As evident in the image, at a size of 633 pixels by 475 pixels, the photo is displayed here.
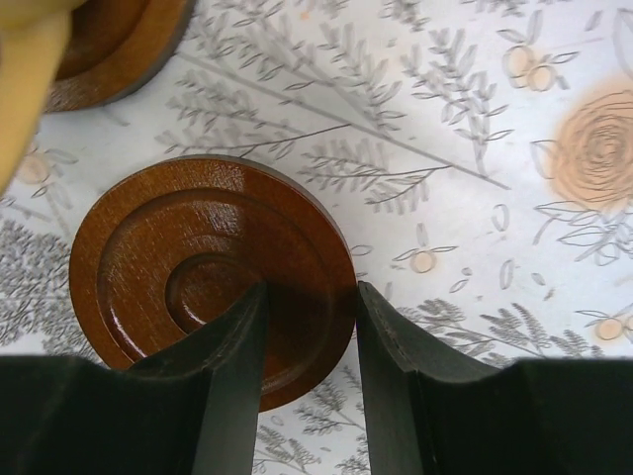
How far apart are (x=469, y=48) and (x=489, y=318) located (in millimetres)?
105

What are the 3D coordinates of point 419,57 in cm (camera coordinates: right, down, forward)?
(3.4, -6.1, 12.8)

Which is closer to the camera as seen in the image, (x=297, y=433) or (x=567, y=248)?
(x=567, y=248)

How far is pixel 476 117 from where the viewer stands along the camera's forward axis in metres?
0.135

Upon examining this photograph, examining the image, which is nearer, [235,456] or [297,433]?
[235,456]

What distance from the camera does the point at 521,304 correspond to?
0.161 m

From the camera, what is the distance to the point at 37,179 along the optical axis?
0.467 ft

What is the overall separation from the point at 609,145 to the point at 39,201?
0.212 m

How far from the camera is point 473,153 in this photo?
0.139 meters

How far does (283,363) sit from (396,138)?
9.7cm

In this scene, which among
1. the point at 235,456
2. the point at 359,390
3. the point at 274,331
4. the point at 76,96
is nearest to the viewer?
the point at 235,456

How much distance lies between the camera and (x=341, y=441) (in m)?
0.187

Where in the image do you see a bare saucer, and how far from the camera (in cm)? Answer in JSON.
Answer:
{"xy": [189, 248], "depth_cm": 14.1}

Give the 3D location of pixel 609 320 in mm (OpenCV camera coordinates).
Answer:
(125, 33, 164)

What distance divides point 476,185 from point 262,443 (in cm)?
15.3

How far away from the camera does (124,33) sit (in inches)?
4.57

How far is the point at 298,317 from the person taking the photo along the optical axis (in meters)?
0.150

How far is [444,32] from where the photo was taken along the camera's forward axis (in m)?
0.126
